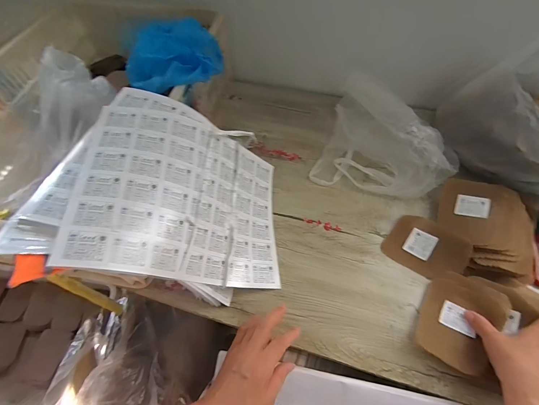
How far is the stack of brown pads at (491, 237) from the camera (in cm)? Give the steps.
Edge pixels: (447, 180), (531, 283)
Actual size ≈ 23.0 cm
Apparent size = √((531 − 447)² + (283 − 180)²) = 133 px
Focal length ≈ 290 px
Distance from the camera = focal length × actual size ÷ apparent size = 290 × 23.0 ÷ 133 = 50.2 cm
